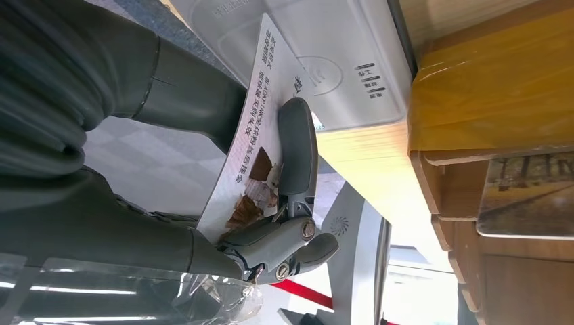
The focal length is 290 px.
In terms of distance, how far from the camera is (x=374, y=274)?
1.284 metres

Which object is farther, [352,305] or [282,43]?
[352,305]

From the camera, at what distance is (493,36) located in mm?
118

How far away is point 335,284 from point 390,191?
1010 mm

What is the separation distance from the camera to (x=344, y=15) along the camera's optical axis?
0.109 m

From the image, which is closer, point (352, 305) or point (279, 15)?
point (279, 15)

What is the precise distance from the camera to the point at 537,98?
9.6cm

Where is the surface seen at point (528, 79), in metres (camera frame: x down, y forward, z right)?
(-0.030, 0.101, 0.085)

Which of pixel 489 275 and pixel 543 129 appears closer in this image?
pixel 543 129

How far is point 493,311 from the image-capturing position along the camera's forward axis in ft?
0.556

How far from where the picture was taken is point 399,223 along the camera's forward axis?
13.96 inches

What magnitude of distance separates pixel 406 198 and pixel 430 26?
19.3cm

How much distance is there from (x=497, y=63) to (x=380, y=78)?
44 millimetres

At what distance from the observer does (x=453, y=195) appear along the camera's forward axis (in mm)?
128

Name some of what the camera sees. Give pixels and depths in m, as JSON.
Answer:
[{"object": "card reader", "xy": [325, 64], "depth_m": 0.132}]

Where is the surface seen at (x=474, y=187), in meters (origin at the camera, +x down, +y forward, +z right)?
(0.009, 0.127, 0.082)

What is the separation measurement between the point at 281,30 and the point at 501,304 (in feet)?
0.637

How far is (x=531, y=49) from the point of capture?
105 mm
